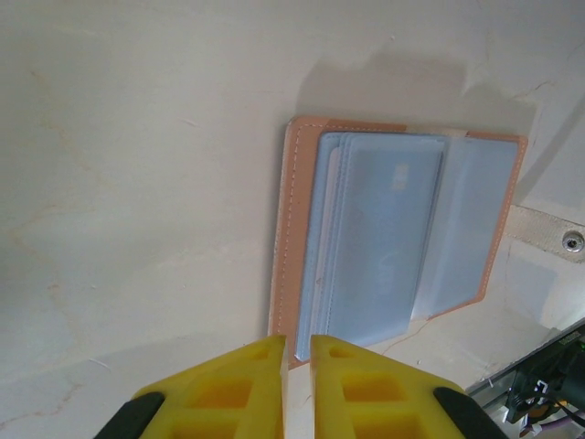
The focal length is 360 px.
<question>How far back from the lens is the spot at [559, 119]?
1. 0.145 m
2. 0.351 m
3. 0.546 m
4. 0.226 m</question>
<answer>4</answer>
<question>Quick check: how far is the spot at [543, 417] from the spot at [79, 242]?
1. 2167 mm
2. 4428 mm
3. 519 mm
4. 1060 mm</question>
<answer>3</answer>
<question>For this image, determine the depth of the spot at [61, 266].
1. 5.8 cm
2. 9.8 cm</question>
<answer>2</answer>
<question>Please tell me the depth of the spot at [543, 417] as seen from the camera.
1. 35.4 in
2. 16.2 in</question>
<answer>2</answer>
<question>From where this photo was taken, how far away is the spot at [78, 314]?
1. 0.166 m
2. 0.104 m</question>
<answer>2</answer>
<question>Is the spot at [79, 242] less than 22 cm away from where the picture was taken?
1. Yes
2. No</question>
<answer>1</answer>
